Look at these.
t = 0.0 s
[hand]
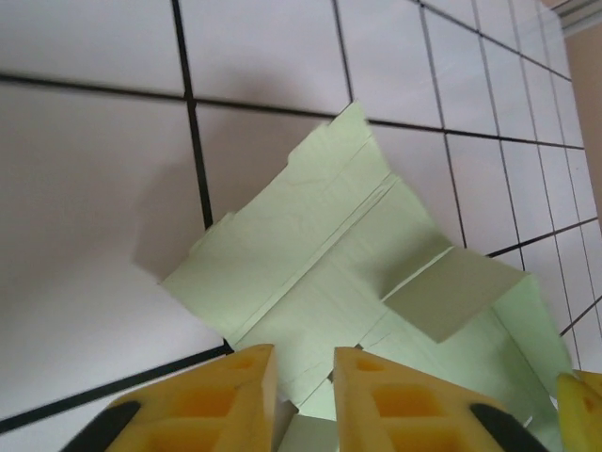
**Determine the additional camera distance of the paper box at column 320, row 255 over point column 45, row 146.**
1.7 in

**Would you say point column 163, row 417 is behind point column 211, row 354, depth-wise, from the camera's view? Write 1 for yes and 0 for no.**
0

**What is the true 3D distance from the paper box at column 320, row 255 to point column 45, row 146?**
4.2 in

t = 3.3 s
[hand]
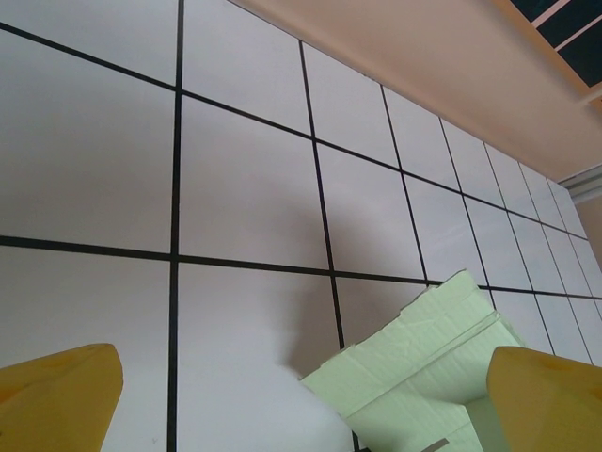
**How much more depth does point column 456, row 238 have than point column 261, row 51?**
3.0 in

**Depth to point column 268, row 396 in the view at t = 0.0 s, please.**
2.8 in

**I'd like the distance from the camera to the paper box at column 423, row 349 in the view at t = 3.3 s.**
7.1 in

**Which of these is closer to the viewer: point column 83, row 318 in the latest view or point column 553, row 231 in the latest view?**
Point column 83, row 318 in the latest view

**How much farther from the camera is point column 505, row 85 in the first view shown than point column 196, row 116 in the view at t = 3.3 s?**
6.1 in

